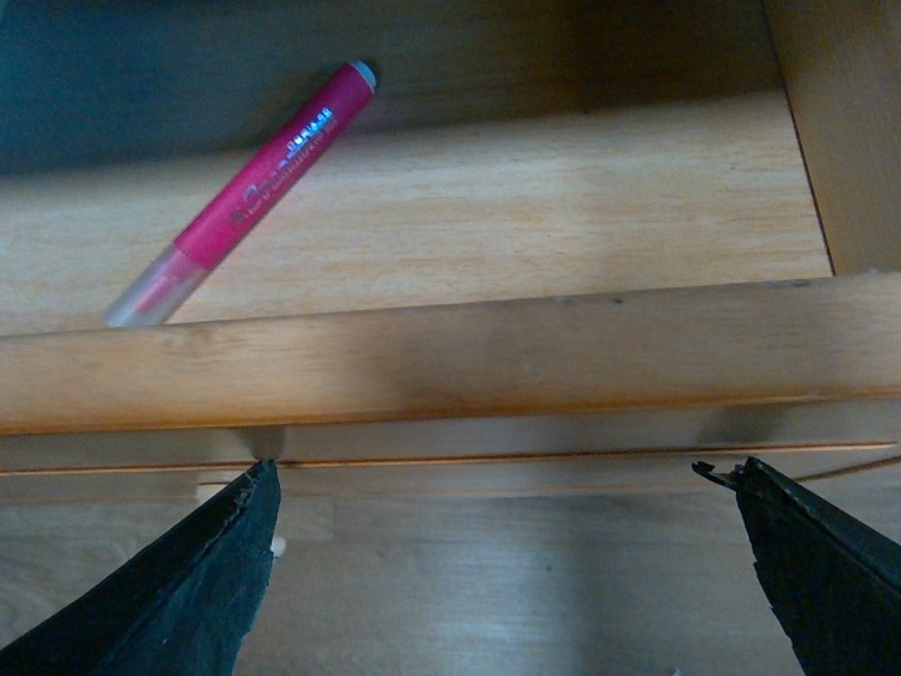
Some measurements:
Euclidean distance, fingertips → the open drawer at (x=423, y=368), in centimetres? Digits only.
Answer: 3.6
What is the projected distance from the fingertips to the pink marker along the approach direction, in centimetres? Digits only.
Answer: 11.9
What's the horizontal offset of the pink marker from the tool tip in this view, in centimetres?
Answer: 7.9 to the left
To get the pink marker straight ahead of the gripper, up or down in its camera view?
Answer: up
